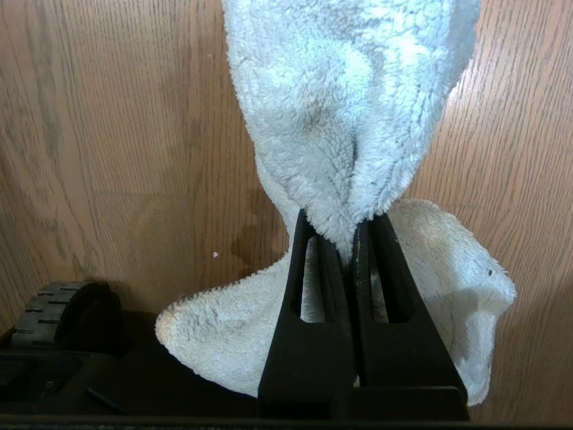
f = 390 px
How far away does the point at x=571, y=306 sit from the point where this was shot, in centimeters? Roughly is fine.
50cm
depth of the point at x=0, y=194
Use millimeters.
536mm
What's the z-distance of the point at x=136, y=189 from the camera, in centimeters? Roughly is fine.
51cm
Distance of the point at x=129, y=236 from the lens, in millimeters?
537mm
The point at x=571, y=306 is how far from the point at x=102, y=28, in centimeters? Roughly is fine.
69cm
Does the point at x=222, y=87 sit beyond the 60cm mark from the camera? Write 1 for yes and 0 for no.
0
